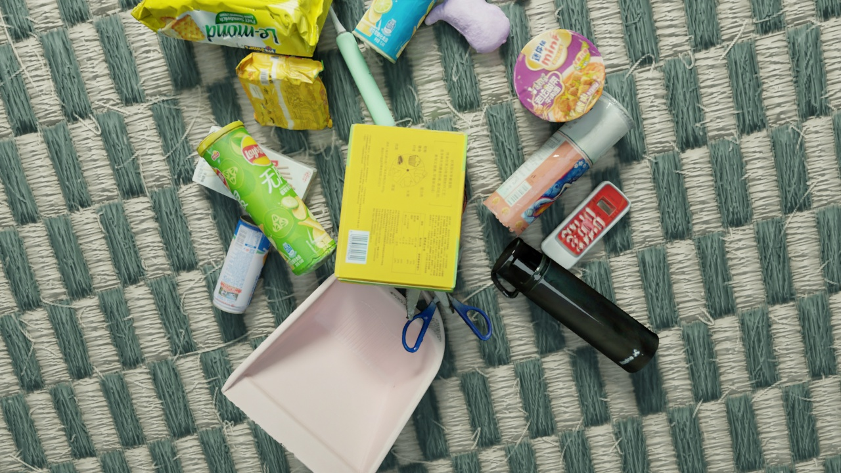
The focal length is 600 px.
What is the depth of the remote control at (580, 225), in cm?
85.2
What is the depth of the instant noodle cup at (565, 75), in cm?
78.4
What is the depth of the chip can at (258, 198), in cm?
81.0
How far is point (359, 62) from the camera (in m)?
0.811
